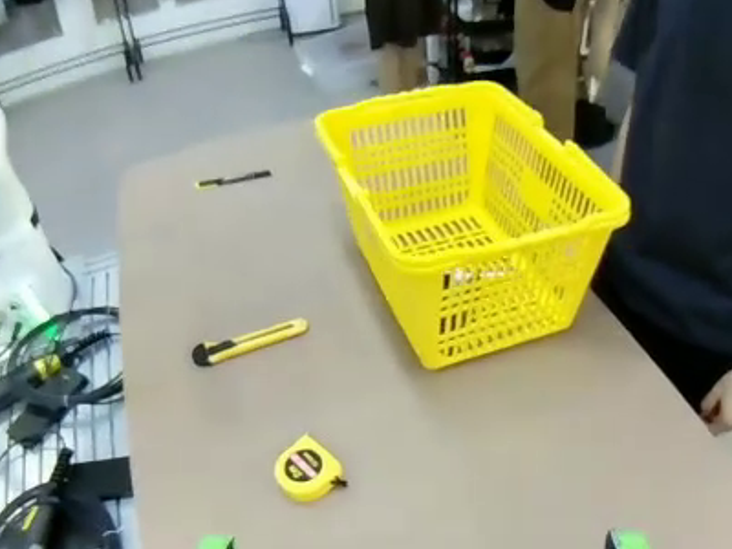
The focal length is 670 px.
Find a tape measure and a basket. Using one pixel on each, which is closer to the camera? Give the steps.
Tape measure: pixel (308, 471), depth ~ 63.6 cm
Basket: pixel (482, 220), depth ~ 93.6 cm
Comparison: 63.6 < 93.6
Closer: tape measure
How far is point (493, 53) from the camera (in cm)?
305.8
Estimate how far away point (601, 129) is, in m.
2.78
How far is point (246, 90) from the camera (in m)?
3.23
